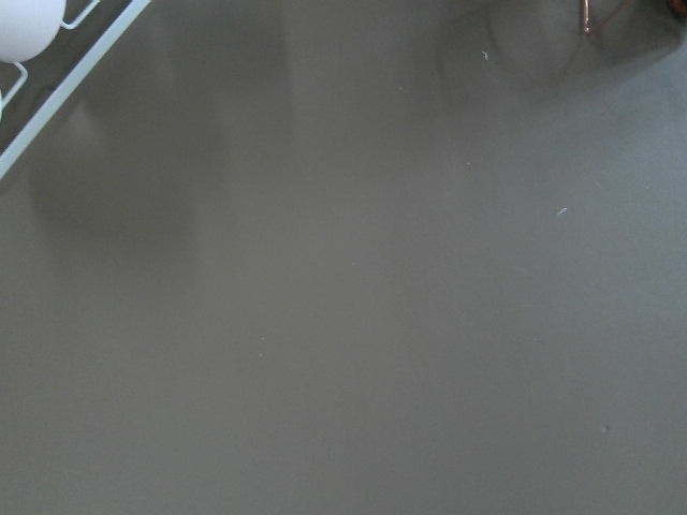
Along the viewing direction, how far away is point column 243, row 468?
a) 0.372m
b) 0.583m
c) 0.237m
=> a
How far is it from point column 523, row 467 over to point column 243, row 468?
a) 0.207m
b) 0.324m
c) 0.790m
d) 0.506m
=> a
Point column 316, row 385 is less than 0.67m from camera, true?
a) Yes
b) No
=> a
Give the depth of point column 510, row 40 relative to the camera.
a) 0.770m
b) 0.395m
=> b
